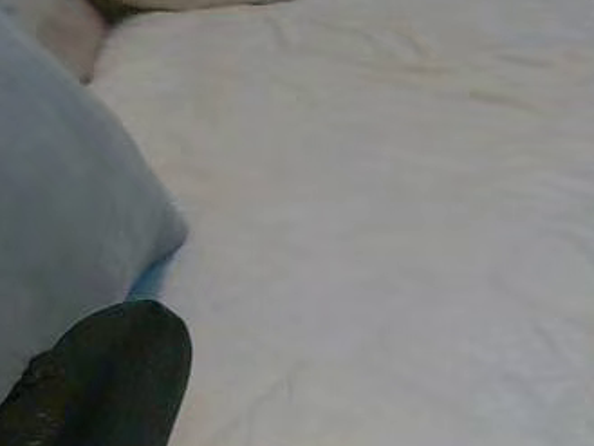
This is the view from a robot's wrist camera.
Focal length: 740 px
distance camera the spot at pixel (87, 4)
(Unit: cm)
109.8 cm
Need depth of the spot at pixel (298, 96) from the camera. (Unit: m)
0.818 m
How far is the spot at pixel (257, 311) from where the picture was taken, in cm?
49.4 cm
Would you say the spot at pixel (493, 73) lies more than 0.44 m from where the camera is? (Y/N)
Y
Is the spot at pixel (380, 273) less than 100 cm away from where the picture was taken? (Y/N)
Y
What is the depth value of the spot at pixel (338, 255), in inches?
21.3 in
